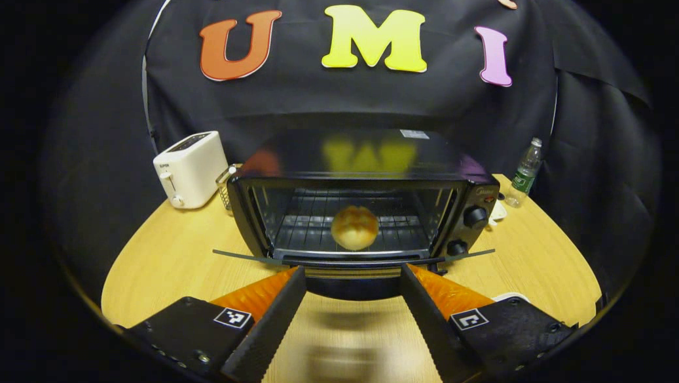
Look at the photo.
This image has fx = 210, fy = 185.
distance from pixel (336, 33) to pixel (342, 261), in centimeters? Just about 69.5 cm.
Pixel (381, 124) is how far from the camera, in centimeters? I'd estimate 62.4 cm.
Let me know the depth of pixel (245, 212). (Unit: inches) It's roughly 9.4 in from the lens.
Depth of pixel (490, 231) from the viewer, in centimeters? Estimated at 36.3 cm.
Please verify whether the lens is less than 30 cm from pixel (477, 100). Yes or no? No.
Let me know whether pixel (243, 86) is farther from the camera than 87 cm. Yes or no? No.
